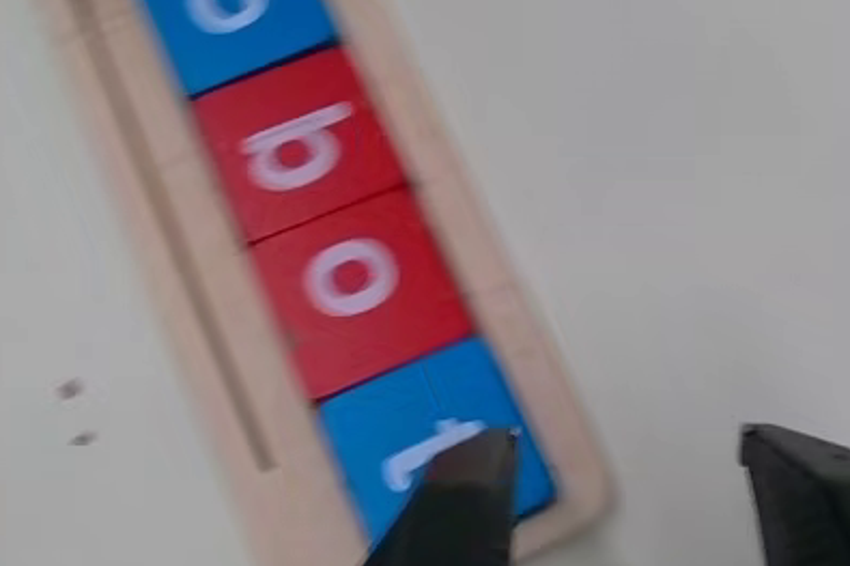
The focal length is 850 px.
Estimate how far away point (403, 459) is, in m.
0.156
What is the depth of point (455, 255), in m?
0.167
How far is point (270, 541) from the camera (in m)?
0.154
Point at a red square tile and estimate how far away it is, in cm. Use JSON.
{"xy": [295, 138], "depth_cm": 16.5}
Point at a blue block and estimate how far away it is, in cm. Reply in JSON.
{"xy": [235, 5], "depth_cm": 16.9}
